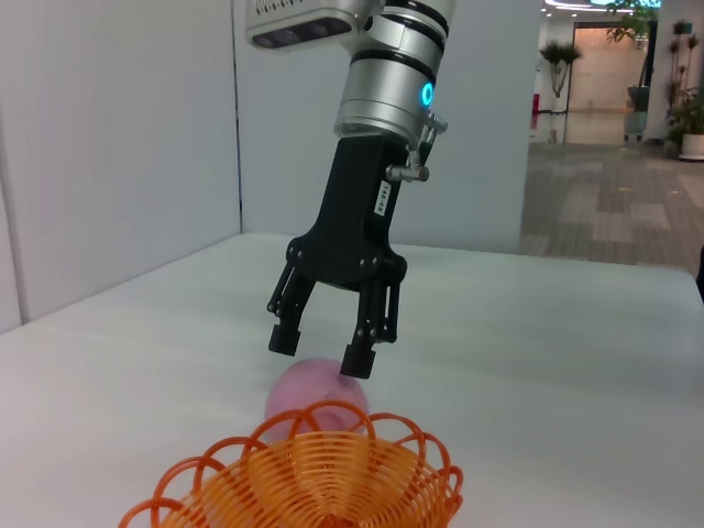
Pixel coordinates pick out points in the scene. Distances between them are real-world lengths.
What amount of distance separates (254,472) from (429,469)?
8.5 centimetres

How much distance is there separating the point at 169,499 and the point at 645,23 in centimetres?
490.3

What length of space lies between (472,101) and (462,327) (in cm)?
33.0

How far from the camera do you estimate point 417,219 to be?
857mm

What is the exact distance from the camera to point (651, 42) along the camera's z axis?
175.96 inches

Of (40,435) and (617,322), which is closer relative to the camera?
(40,435)

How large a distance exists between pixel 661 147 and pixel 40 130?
483.6cm

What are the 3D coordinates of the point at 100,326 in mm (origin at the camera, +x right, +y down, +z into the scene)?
(-211, 51, 584)

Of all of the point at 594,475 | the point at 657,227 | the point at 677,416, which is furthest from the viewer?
the point at 657,227

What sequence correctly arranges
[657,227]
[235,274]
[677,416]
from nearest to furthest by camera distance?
[677,416] → [235,274] → [657,227]

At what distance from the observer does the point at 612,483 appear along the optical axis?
1.197ft

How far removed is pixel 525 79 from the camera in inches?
30.64

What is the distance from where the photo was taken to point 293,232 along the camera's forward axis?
2.971 feet

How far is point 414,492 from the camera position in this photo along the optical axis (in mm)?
326

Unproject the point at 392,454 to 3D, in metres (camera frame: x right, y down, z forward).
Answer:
(0.024, 0.096, 0.345)

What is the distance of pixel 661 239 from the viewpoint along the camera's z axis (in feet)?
9.34

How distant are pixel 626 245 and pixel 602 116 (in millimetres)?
2199

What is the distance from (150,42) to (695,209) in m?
3.38

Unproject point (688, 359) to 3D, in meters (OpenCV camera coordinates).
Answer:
(0.267, 0.072, 0.526)

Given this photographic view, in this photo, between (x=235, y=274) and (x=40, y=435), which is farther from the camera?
(x=235, y=274)

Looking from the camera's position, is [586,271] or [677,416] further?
[586,271]

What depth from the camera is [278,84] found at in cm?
85.0

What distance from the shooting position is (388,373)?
49.6 centimetres
